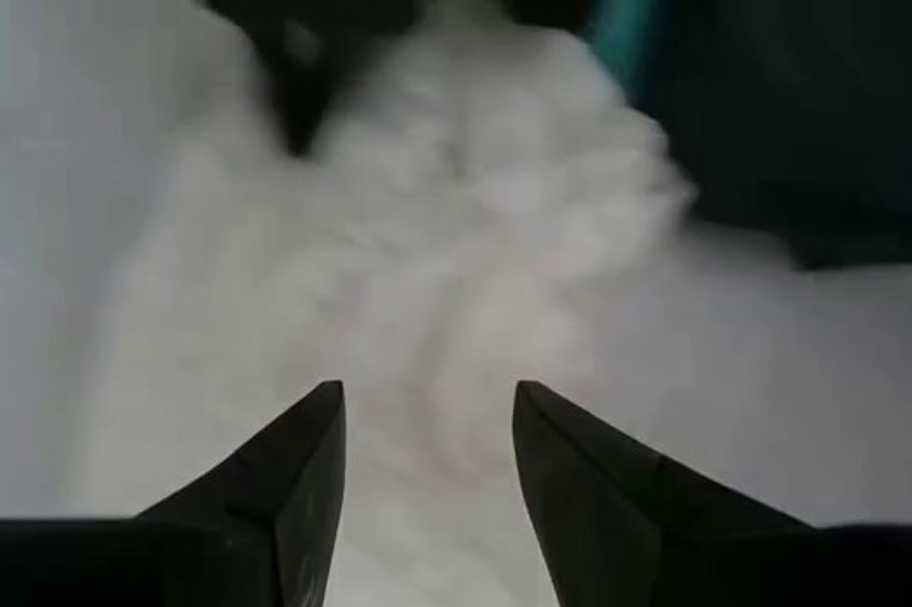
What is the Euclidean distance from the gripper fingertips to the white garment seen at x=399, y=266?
0.136 metres.
